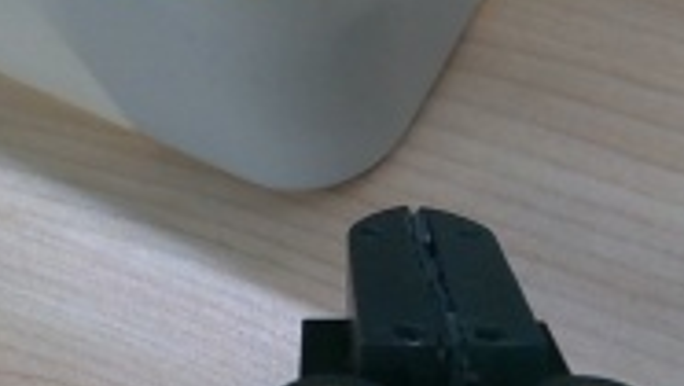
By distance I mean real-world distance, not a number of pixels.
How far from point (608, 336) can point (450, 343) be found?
81mm

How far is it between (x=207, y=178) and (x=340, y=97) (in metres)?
0.05

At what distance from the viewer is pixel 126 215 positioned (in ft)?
0.60

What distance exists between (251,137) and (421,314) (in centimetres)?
7.5

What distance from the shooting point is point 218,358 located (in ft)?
0.53

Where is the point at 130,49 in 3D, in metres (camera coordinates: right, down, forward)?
(-0.036, -0.024, 0.137)

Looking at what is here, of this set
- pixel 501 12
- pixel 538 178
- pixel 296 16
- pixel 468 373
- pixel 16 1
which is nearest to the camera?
pixel 468 373

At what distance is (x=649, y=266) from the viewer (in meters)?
0.16

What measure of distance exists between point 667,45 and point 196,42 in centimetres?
11.2

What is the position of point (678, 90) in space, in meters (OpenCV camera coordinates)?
(0.074, -0.022, 0.175)

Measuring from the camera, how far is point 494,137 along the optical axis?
0.18 m

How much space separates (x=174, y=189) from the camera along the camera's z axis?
0.603 feet

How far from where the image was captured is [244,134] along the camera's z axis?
6.05 inches

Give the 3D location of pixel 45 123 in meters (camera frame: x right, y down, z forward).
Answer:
(-0.073, -0.017, 0.199)

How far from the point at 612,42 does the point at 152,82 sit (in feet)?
0.34

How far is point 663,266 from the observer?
157 millimetres

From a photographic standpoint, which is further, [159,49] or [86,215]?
[86,215]

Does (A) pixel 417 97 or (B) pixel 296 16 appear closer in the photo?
(B) pixel 296 16

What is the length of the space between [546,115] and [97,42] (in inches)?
3.77

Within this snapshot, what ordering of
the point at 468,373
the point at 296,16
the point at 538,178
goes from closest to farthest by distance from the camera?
the point at 468,373, the point at 296,16, the point at 538,178

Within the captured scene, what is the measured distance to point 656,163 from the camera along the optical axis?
0.552 feet

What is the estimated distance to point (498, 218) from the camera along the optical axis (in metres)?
0.17

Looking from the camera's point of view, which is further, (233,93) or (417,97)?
(417,97)
